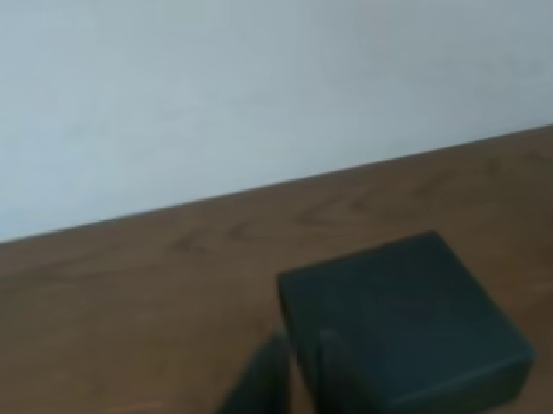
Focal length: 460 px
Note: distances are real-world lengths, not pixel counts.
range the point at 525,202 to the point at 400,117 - 25 centimetres
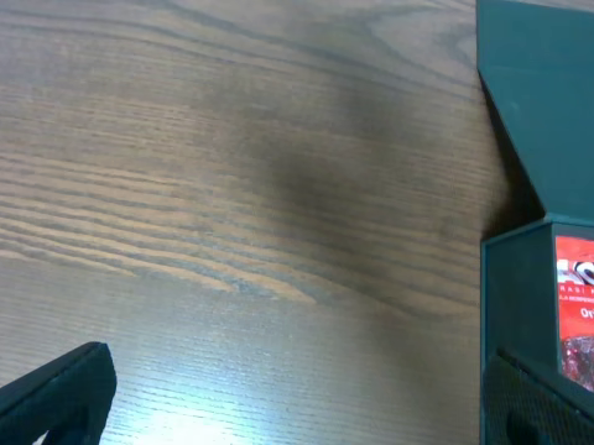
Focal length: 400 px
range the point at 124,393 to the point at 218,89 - 25 centimetres
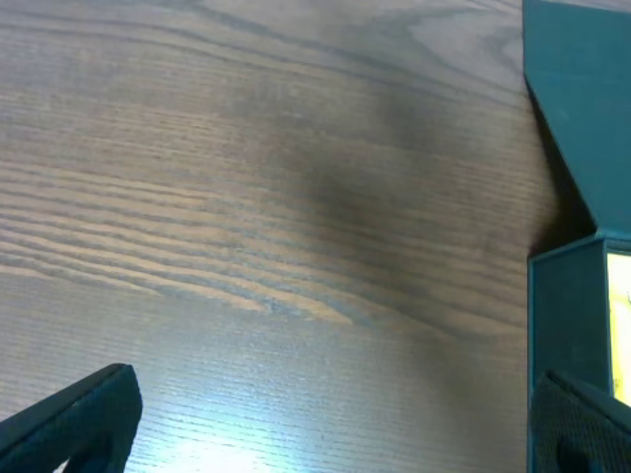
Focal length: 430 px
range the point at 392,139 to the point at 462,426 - 22 centimetres
